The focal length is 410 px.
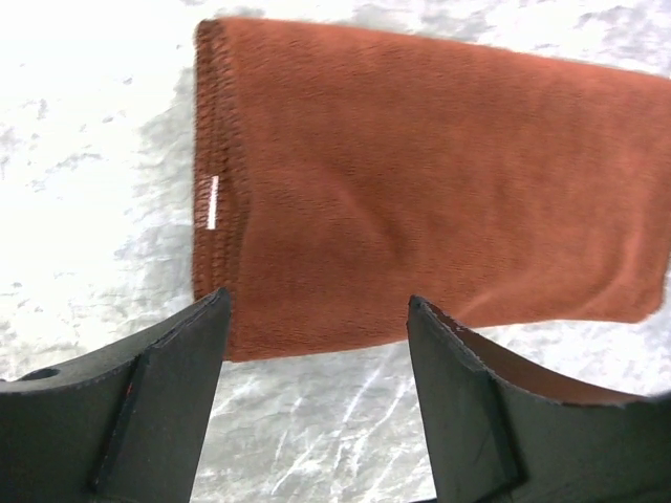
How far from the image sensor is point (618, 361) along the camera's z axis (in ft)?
1.088

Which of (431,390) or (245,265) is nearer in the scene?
(431,390)

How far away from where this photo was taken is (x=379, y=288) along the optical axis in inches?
8.74

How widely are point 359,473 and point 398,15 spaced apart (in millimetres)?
276

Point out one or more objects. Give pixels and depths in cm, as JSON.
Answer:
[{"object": "small white tag", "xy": [214, 201], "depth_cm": 18.4}]

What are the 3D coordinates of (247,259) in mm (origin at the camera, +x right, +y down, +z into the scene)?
(-41, 2, 195)

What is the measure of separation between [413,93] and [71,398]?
0.604ft

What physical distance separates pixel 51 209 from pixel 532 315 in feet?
0.887

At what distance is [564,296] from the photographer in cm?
26.9

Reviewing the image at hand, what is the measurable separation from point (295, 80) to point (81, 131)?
0.296 ft

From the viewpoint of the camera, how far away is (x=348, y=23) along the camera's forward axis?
7.28 inches

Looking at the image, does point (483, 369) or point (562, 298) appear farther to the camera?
point (562, 298)

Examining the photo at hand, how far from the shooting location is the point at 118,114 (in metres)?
0.168

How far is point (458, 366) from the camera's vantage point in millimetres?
90

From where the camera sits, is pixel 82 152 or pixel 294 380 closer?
pixel 82 152

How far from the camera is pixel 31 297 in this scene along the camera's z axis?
7.06 inches

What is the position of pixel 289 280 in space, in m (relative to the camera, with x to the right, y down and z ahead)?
(-0.022, 0.013, 0.204)

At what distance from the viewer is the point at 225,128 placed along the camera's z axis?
6.92 inches
